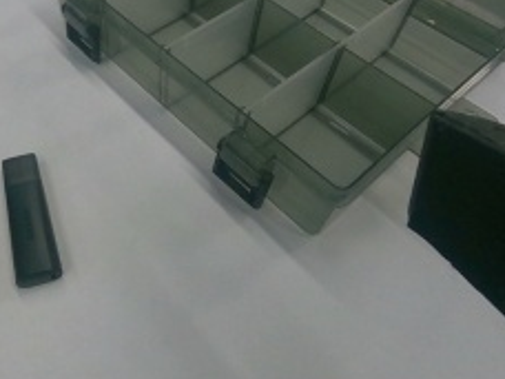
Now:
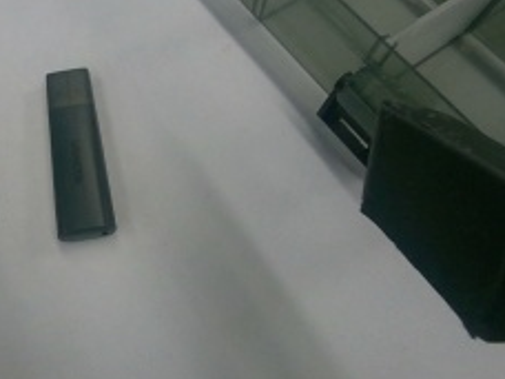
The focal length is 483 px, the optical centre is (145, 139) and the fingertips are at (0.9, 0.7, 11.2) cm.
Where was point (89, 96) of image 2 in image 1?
[37, 174]
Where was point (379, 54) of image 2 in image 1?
[241, 121]
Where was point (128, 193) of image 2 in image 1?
[71, 245]
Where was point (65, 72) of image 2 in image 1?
[16, 158]
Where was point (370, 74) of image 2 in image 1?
[238, 135]
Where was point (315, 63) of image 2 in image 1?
[209, 135]
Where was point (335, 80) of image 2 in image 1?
[217, 143]
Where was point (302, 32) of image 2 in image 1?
[193, 112]
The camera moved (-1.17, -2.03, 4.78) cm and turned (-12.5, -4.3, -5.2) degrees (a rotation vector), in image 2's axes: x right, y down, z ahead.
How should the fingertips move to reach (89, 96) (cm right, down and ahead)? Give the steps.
Same point in image 1: (37, 174)
Lens distortion: small
Without the rotation = (37, 174) rotated by (12.5, 4.3, 5.2) degrees = (76, 60)
Shift in y = 60 − 96 = -36 px
Pixels from centre = 60 − 139 = -79 px
Depth = (focal length × move down − pixels from centre × move ahead) / shift = (483 × (-2.03) − (-79) × 4.78) / (-36) = (-980.49 − (-377.62)) / (-36) = -602.87 / (-36) = 16.7 cm
Right of the camera = (x − centre x) × depth / focal length = (89 − 145) × 16.7 / 483 = -1.9 cm
Down from the camera = (y − centre y) × depth / focal length = (96 − 139) × 16.7 / 483 = -1.5 cm
From the fingertips = (right, down, depth) − fingertips = (-1.9, -1.5, 16.7) − (0.9, 0.7, 11.2) = (-2.8, -2.2, 5.5) cm
Between the fingers? no
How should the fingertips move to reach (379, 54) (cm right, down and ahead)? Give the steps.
Same point in image 1: (241, 121)
Lens distortion: small
Without the rotation = (241, 121) rotated by (12.5, 4.3, 5.2) degrees = (289, 23)
Shift in x = 289 − 379 = -90 px
Pixels from centre = 289 − 145 = 144 px
Depth = (focal length × move right − pixels from centre × move ahead) / shift = (483 × (-1.17) − 144 × 4.78) / (-90) = (-565.11 − 688.32) / (-90) = -1253.43 / (-90) = 13.9 cm
Right of the camera = (x − centre x) × depth / focal length = (379 − 145) × 13.9 / 483 = 6.7 cm
Down from the camera = (y − centre y) × depth / focal length = (54 − 139) × 13.9 / 483 = -2.4 cm
From the fingertips = (right, down, depth) − fingertips = (6.7, -2.4, 13.9) − (0.9, 0.7, 11.2) = (5.8, -3.1, 2.7) cm
Between the fingers? no
